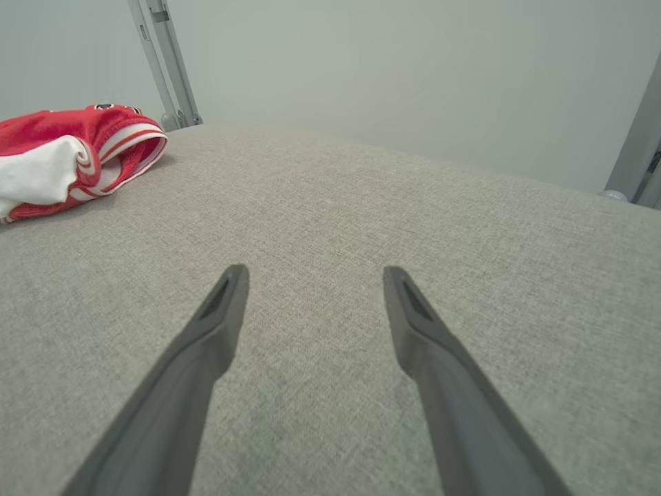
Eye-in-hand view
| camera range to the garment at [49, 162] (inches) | 9.0 |
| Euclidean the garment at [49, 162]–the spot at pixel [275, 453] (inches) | 10.1 |
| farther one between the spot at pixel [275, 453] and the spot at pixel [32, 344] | spot at pixel [32, 344] |
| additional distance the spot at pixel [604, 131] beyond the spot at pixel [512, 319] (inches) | 11.5 |
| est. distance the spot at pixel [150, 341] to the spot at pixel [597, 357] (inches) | 6.9 |
